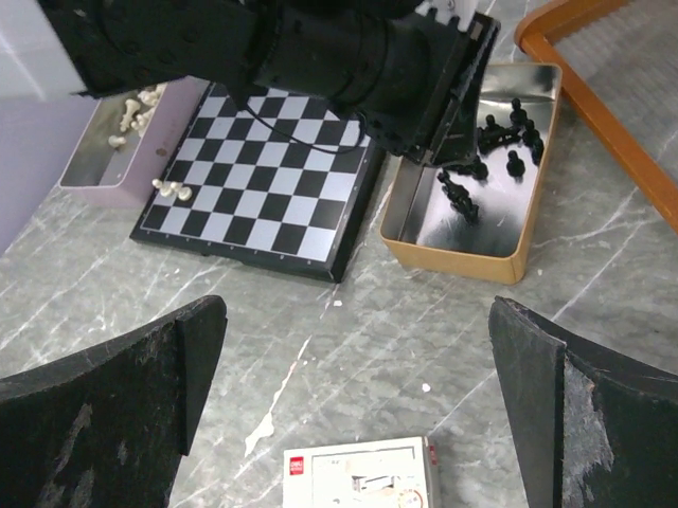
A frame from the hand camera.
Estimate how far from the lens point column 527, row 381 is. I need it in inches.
4.3 inches
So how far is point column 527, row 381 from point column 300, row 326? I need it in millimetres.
335 millimetres
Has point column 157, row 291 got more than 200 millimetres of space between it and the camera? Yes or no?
yes
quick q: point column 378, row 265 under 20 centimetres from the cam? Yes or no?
no
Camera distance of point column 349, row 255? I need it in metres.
0.441 metres
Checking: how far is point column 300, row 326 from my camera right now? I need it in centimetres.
43.3 centimetres
